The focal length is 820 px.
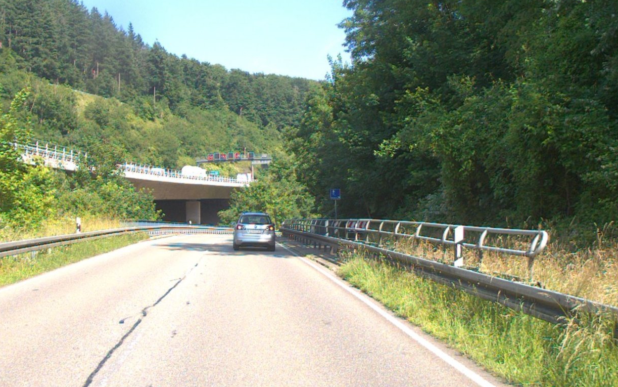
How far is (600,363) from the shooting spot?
6473 millimetres

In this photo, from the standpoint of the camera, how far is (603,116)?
2120 centimetres

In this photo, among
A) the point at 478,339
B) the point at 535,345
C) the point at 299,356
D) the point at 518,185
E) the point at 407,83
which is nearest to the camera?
the point at 535,345

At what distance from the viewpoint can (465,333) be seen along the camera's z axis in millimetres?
9812

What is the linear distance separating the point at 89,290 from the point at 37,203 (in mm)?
23416

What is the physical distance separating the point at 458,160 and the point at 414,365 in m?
14.2

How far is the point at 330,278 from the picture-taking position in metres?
19.4

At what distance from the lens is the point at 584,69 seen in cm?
2156

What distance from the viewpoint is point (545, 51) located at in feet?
76.2

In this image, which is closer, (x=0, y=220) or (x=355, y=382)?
(x=355, y=382)

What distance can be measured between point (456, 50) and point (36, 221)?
18.8 m

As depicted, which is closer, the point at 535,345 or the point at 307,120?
the point at 535,345

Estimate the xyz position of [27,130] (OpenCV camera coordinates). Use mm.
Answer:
(-11518, -2444, 32713)

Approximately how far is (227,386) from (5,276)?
1193cm

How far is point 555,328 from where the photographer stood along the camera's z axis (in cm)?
839

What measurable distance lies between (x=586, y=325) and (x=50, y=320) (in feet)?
24.7

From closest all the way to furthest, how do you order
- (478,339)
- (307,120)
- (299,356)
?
(299,356), (478,339), (307,120)

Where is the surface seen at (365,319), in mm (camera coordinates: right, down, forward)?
(818, 1749, 11926)

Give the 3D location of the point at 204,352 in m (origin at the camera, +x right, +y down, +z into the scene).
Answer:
(-1.15, 1.67, 8.94)

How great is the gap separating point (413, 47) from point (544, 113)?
1681 cm

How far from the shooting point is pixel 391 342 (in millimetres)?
10005

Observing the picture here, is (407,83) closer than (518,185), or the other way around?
(518,185)

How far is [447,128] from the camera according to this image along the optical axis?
22048mm
